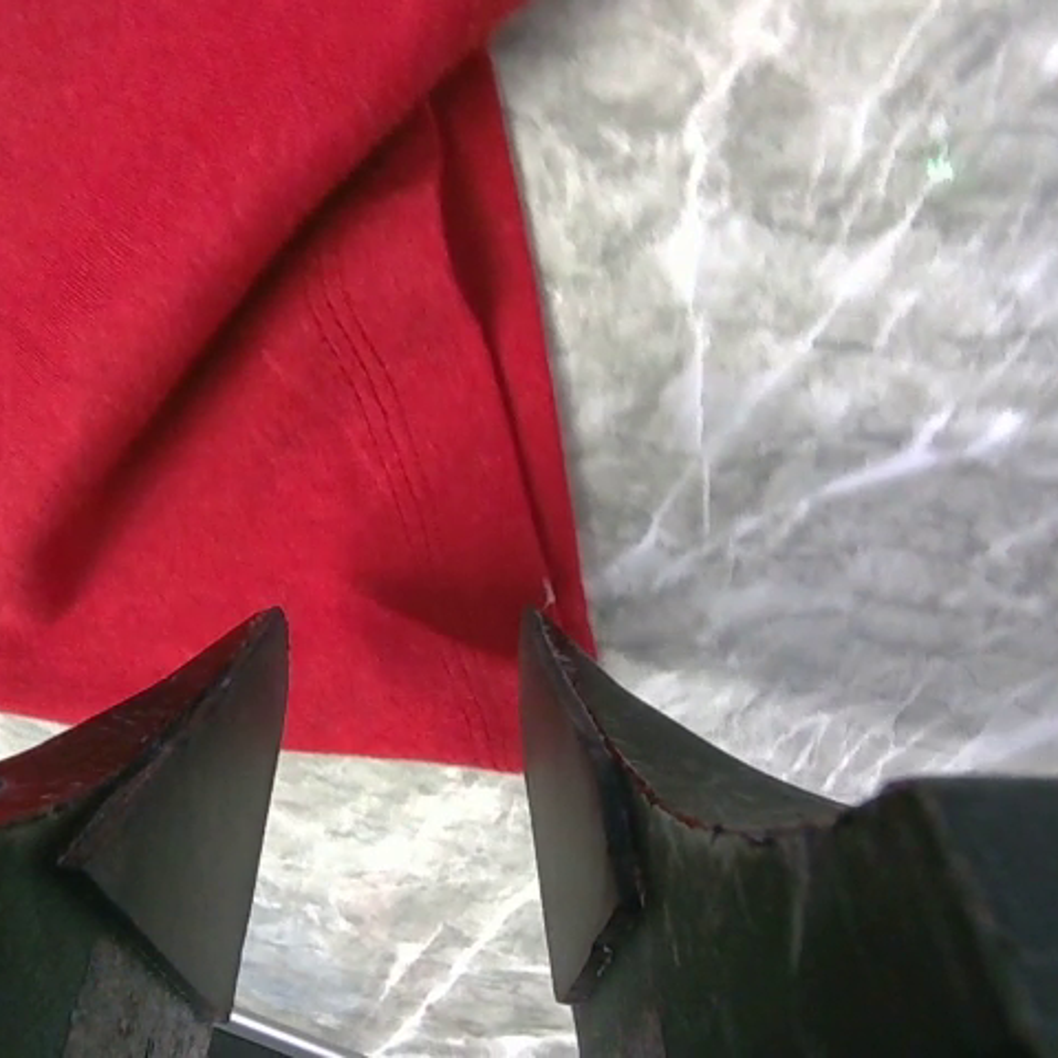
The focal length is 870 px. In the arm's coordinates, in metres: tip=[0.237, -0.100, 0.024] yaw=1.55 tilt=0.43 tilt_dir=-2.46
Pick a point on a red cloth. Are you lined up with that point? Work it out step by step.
Red cloth: at (126, 340)
Spot straight below the gripper: (417, 597)
Offset right in the picture ≈ -0.047 m
Offset up in the picture ≈ 0.046 m
Picture right, in the arm's axes = (cos(yaw), sin(yaw)) = (cos(1.55), sin(1.55)) = (0.021, 1.000)
Picture up, in the arm's axes = (-sin(yaw), cos(yaw)) = (-1.000, 0.021)
Move = offset right × picture right + offset up × picture up = -0.047 × (0.021, 1.000) + 0.046 × (-1.000, 0.021) = (-0.047, -0.046) m
Target = tip + move = (0.237, -0.100) + (-0.047, -0.046) = (0.190, -0.146) m
Distance to move = √((-0.047)² + (-0.046)²) = 0.066 m
Lined up (within 0.02 m)? 0.066 ≥ 0.02, so no
